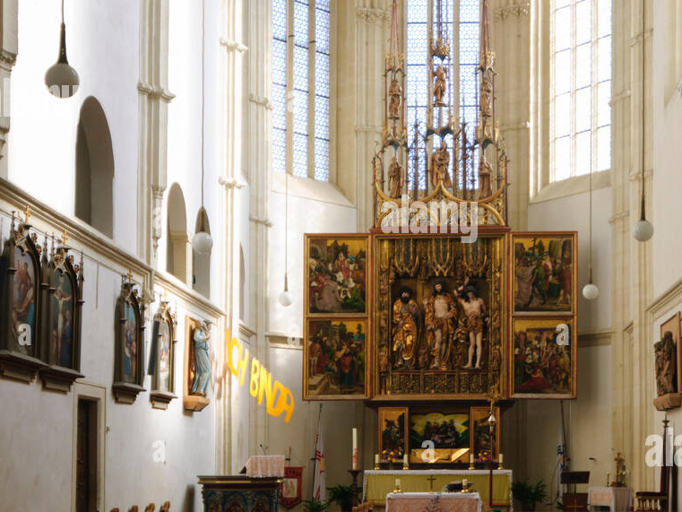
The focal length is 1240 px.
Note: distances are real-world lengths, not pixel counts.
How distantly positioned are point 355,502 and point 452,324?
460 centimetres

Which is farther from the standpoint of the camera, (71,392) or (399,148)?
(399,148)

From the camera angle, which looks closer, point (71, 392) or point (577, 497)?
point (71, 392)

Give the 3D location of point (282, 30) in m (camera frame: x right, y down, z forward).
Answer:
(-1.49, -5.77, 32.10)

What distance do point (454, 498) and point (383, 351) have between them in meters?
7.43

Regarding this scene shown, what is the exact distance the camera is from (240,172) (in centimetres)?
2732

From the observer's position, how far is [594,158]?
30453 mm

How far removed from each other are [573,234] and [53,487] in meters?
15.5

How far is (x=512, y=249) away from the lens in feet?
92.1

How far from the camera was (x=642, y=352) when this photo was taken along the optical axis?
84.7 feet

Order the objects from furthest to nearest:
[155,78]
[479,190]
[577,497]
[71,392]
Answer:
1. [479,190]
2. [577,497]
3. [155,78]
4. [71,392]

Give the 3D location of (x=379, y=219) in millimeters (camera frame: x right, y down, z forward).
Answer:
(903, -858, 29044)

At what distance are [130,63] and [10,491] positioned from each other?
7.93 meters

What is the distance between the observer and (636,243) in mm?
26598

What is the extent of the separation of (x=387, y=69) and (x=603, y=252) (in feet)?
22.3

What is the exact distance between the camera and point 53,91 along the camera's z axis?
40.6 feet

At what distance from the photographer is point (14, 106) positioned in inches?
558

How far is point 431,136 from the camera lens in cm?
2974

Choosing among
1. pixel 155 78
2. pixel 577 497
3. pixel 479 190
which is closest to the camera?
pixel 155 78

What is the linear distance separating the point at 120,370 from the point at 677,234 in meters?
10.2

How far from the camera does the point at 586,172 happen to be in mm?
30914

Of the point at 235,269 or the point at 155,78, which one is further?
the point at 235,269

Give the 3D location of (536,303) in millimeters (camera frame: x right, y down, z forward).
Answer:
(4427, 1078, 27955)
